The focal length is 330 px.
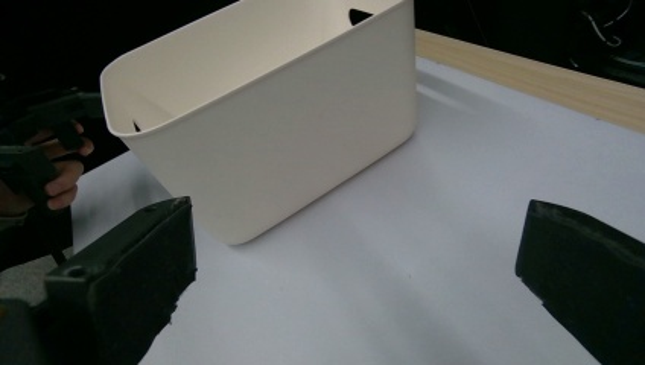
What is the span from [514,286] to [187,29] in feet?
1.23

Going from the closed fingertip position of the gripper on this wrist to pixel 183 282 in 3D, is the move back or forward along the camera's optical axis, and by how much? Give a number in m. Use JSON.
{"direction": "back", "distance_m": 0.037}

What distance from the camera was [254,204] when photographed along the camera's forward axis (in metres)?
0.28

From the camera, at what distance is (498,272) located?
0.24 m

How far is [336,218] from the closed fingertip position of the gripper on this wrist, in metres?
0.20

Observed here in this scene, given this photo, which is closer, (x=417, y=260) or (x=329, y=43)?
(x=329, y=43)

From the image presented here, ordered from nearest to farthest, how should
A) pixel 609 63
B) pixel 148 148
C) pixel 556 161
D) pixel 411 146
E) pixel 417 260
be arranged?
pixel 148 148 < pixel 417 260 < pixel 556 161 < pixel 411 146 < pixel 609 63

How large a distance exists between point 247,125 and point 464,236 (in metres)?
0.19

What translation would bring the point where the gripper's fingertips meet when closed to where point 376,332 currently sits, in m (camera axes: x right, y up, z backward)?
(0.029, -0.098, -0.118)

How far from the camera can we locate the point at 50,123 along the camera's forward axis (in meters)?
0.32

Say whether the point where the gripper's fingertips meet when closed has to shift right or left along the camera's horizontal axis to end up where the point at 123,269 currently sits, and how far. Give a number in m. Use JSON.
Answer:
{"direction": "left", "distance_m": 0.043}

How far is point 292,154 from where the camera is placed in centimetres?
27.0

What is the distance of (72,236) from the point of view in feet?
1.28

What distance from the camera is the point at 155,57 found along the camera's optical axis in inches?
13.20

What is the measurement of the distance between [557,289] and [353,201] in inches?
9.78

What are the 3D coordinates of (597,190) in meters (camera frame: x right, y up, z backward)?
(0.217, -0.007, -0.259)

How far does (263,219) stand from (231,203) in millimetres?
39

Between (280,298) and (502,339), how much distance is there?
15.9 cm

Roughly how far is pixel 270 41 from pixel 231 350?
13.00 inches

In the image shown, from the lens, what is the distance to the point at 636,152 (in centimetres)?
27.2

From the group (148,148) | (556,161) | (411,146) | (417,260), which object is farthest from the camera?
(411,146)

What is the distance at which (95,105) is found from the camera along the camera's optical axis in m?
0.32

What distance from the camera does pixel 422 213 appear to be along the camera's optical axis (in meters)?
0.29

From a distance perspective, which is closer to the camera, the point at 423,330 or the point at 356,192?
the point at 423,330

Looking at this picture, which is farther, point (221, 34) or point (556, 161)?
point (221, 34)

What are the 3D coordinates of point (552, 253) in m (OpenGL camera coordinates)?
(0.048, -0.015, -0.069)

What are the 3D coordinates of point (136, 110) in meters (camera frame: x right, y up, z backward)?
(-0.184, 0.071, -0.326)
